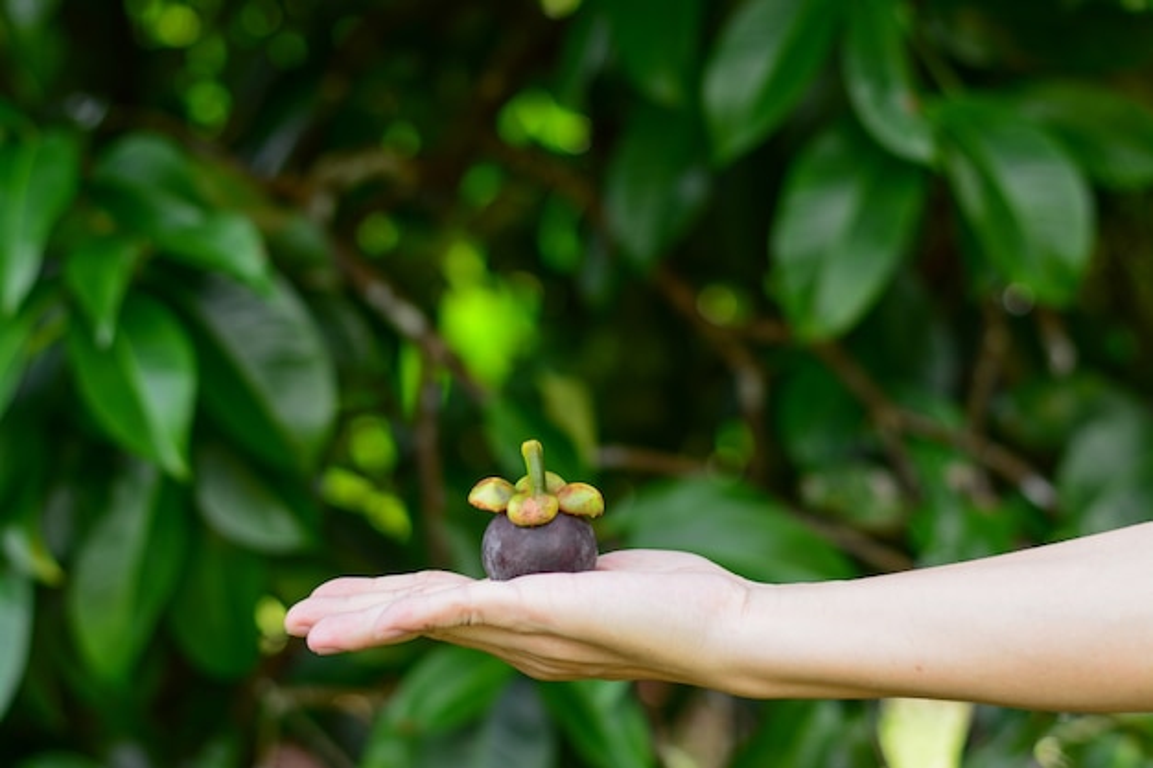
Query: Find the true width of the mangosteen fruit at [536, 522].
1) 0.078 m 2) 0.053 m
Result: 2
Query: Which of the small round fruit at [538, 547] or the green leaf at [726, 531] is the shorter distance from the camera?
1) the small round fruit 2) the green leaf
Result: 1
